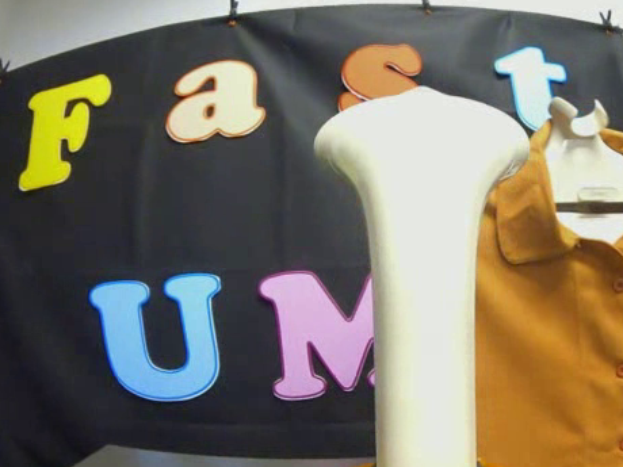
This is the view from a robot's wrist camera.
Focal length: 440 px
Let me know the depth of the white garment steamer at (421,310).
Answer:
Approx. 11.6 centimetres
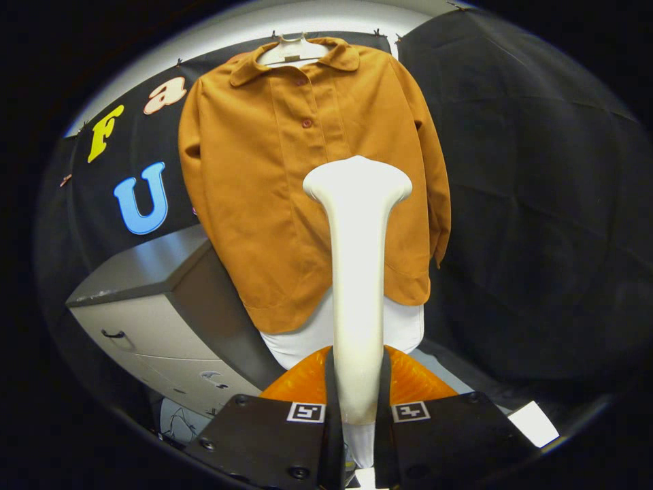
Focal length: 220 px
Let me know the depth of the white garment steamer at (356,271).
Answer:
Approx. 12.0 centimetres
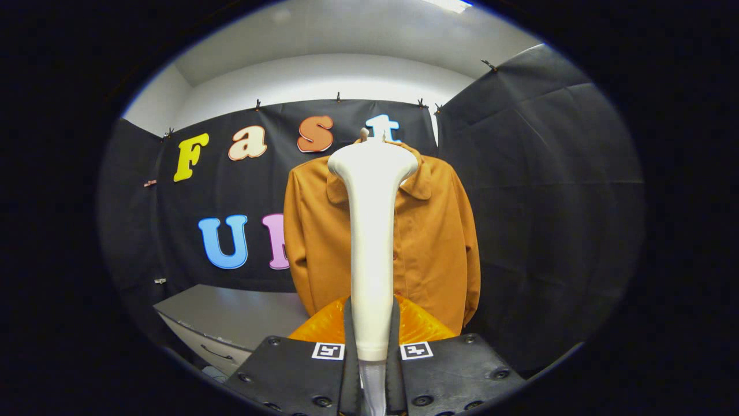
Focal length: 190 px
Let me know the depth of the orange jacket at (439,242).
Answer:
Approx. 40.2 centimetres
